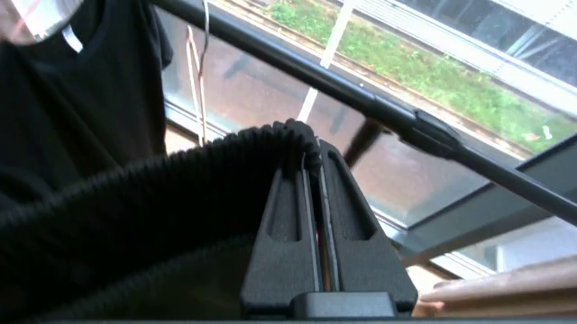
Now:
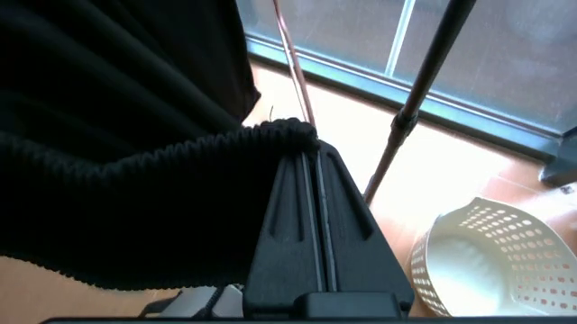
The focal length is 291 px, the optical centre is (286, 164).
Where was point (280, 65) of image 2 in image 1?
[192, 133]
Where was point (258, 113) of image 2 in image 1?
hidden
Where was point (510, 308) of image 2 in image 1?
out of view
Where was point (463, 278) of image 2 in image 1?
out of view
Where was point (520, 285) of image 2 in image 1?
out of view
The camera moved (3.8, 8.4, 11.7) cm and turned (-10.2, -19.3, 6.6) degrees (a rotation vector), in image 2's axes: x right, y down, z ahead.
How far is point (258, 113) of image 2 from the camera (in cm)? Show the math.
Same point in image 1: hidden, so can't triangulate
Estimated depth ≈ 135.1 cm
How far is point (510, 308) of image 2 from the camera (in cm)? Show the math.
Same point in image 1: out of view, so can't triangulate
Estimated depth ≈ 83.0 cm
